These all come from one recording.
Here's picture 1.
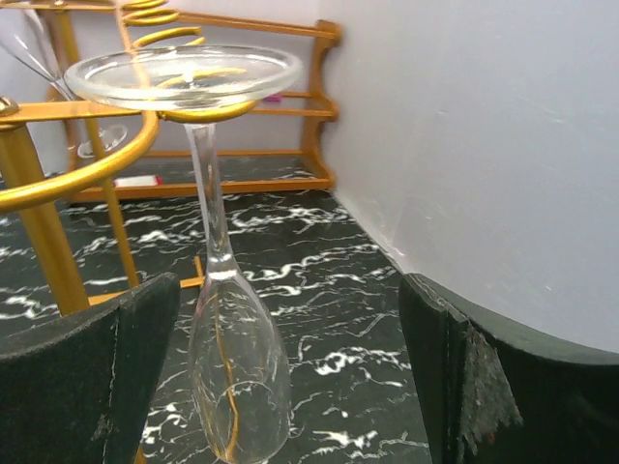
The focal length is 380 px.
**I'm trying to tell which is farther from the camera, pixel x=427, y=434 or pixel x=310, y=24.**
pixel x=310, y=24

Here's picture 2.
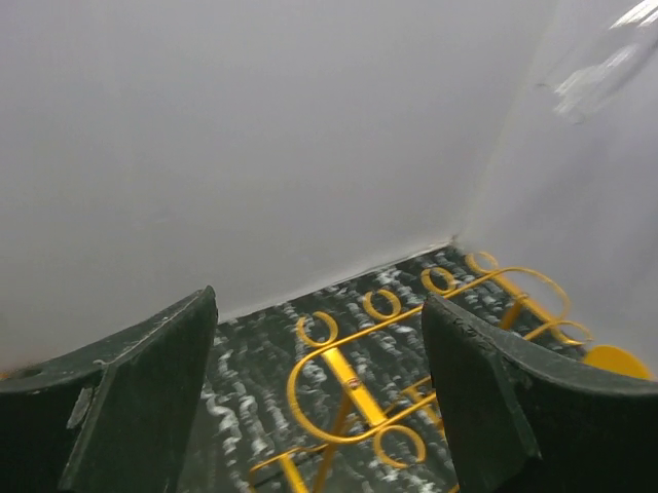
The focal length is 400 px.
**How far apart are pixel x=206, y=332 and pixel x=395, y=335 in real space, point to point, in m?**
0.706 meters

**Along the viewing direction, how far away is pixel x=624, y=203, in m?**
0.756 meters

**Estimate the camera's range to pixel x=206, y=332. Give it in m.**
0.139 meters

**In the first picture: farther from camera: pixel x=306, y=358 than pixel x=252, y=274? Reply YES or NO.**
NO

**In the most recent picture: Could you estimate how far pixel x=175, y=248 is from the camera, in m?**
0.666 meters

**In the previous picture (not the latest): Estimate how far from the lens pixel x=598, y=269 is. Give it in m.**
0.360 meters

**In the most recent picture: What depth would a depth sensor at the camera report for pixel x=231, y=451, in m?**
0.587 meters

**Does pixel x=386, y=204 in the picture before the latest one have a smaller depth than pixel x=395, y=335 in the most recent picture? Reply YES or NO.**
YES

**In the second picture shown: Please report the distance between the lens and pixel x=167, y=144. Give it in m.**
0.568 meters

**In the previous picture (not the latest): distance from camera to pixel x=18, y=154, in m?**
0.108 meters

